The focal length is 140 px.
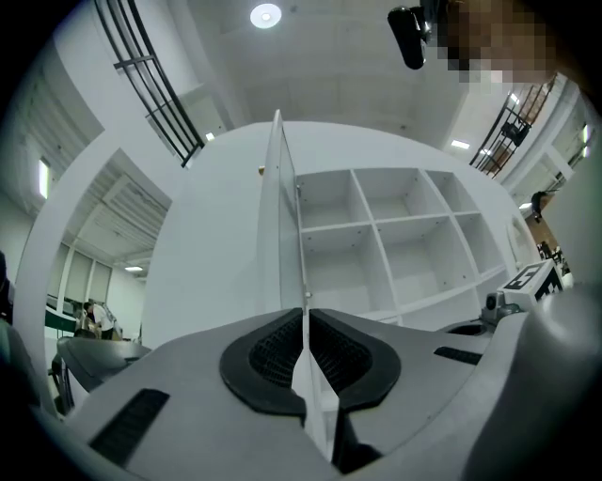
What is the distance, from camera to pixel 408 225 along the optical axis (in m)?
0.522

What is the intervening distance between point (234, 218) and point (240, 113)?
3.314 m

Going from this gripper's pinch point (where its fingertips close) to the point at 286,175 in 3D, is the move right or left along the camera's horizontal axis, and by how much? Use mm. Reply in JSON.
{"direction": "left", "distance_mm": 59}

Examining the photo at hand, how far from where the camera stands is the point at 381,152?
1.044 meters

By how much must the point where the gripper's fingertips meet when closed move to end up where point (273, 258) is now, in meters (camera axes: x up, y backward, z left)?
(0.028, -0.072, 0.049)

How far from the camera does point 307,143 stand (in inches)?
47.11

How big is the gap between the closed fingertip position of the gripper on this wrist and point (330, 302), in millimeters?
544

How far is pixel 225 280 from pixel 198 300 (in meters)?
0.217

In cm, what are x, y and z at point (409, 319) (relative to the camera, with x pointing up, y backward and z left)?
(-36.8, -51.1, -48.1)

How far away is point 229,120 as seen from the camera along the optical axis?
2298mm

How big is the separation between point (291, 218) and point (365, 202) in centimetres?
34.1

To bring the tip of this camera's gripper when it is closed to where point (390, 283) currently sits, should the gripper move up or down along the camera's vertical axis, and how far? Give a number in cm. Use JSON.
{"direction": "down", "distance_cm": 8.2}

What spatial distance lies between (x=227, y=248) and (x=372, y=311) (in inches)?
32.80

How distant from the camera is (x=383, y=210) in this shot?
77.6 centimetres

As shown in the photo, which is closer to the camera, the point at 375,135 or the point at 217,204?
the point at 217,204

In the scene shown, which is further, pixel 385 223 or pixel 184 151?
pixel 184 151

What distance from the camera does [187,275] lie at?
736 mm

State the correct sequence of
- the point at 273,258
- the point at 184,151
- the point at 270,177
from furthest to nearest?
the point at 184,151
the point at 270,177
the point at 273,258

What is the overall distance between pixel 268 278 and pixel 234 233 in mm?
778

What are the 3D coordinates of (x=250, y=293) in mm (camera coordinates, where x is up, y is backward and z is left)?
(-267, -654, 266)

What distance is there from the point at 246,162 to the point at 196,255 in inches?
36.30

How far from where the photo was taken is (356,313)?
55.9 centimetres

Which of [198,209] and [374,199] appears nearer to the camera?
[374,199]

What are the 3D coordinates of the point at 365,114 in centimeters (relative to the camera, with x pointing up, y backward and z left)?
(356.7, -305.1, -172.4)

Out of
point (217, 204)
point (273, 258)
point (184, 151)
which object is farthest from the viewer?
point (184, 151)

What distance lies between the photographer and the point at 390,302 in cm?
39.0

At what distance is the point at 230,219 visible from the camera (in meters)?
0.878
